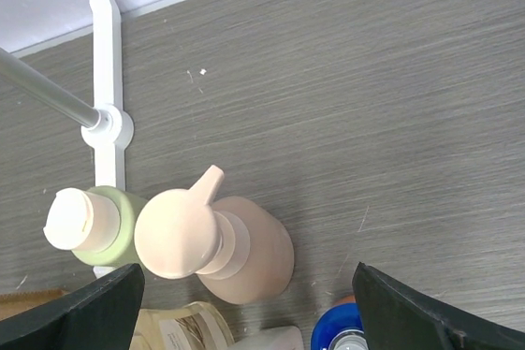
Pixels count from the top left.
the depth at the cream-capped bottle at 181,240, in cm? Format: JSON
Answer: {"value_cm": 19.0}
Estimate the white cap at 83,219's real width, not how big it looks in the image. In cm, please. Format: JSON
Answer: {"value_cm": 5.3}
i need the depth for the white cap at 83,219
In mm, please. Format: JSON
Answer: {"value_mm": 269}
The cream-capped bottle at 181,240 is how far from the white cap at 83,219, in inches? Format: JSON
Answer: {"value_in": 4.7}
